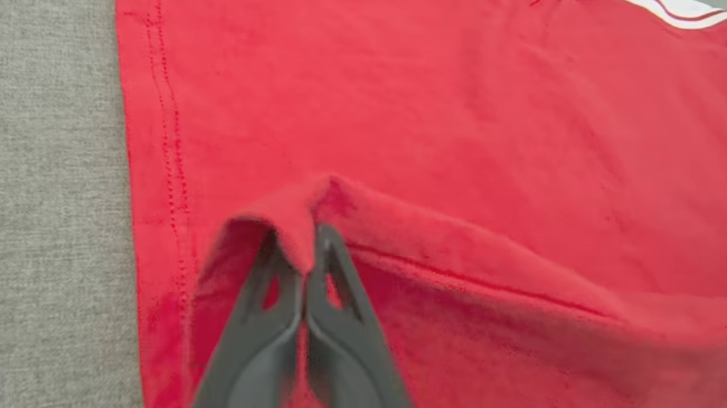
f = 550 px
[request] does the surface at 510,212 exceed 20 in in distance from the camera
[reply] No
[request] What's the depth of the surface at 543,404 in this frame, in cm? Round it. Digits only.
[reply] 17
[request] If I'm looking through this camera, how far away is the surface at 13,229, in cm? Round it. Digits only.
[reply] 14
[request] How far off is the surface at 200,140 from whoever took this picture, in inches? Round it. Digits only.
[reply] 7
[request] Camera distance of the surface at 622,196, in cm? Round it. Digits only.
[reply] 27
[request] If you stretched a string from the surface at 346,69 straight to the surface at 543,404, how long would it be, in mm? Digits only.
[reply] 148
